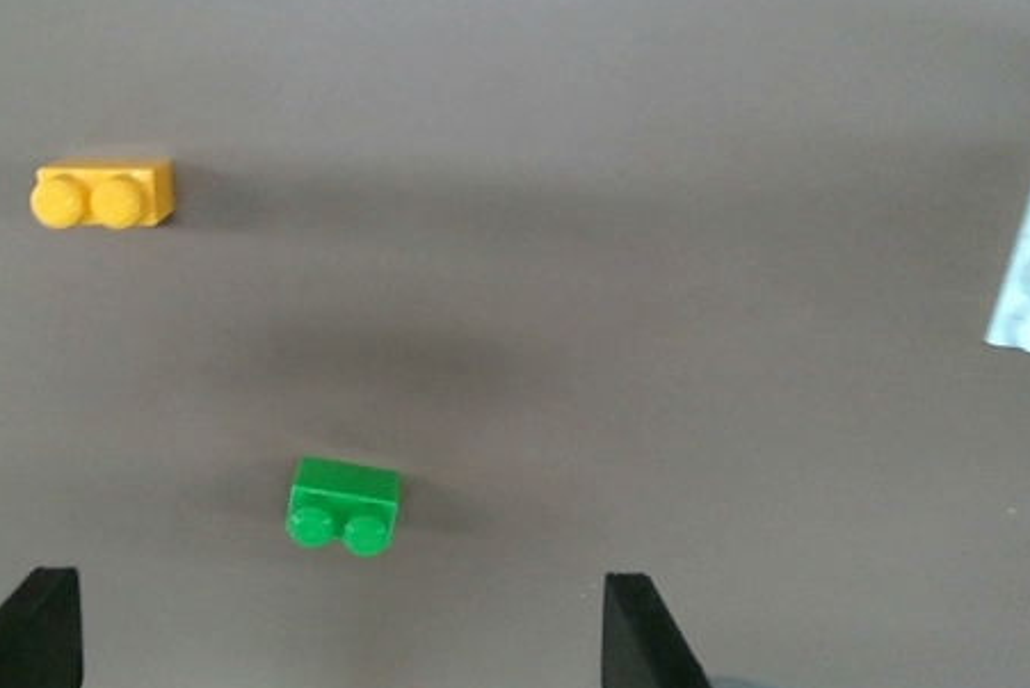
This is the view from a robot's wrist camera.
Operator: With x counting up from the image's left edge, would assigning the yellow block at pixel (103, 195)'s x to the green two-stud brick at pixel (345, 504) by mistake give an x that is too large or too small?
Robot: Too small.
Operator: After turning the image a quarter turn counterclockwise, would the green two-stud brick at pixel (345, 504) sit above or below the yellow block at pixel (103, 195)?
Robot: Above.
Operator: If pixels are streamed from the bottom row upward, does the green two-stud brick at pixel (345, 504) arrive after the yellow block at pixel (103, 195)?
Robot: No.
